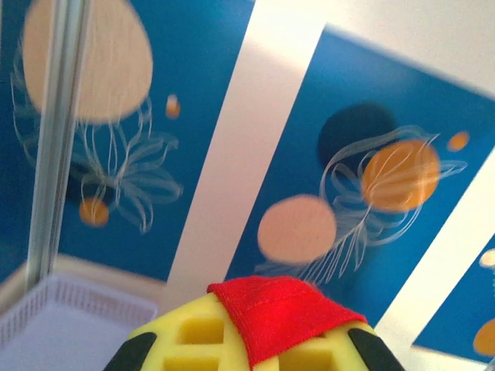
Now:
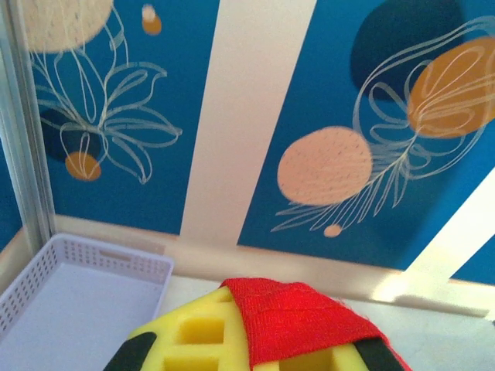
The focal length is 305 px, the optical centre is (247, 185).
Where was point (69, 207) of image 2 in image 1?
[72, 248]
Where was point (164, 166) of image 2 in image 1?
[163, 218]
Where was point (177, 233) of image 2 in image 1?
[164, 280]
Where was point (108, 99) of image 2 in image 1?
[128, 160]
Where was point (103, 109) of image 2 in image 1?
[122, 168]
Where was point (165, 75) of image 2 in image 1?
[176, 146]
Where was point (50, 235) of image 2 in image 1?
[47, 274]
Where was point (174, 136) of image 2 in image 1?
[176, 193]
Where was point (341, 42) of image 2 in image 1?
[310, 133]
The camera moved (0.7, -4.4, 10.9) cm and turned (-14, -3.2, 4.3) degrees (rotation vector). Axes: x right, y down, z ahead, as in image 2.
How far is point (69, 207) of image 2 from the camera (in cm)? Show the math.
Same point in image 1: (72, 248)
Lens distortion: small
Corrected for the turn = (72, 248) rotated by (14, 3.2, -4.3) degrees = (100, 184)
Parallax in x = 100 - 69 = 31 px
Pixels from centre = 100 - 247 = -147 px
Depth = (focal length * move right - pixels from centre * move ahead) / parallax = (305 * 0.7 - (-147) * 10.9) / 31 = (213.5 - (-1602.3)) / 31 = 1815.8 / 31 = 58.6 cm
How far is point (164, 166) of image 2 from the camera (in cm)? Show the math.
Same point in image 1: (163, 218)
Lens distortion: small
Corrected for the turn = (163, 218) rotated by (14, 3.2, -4.3) degrees = (181, 149)
Parallax in x = 181 - 164 = 17 px
Pixels from centre = 181 - 247 = -66 px
Depth = (focal length * move right - pixels from centre * move ahead) / parallax = (305 * 0.7 - (-66) * 10.9) / 17 = (213.5 - (-719.4)) / 17 = 932.9 / 17 = 54.9 cm
